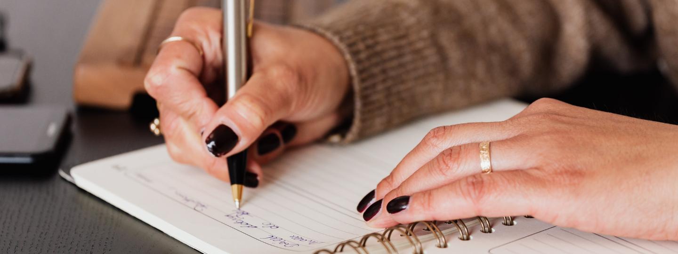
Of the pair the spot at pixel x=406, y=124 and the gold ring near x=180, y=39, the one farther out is the spot at pixel x=406, y=124.
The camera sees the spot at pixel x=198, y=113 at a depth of 447 mm.
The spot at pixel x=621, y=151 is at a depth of 383 mm.
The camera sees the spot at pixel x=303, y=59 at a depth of 484 mm.
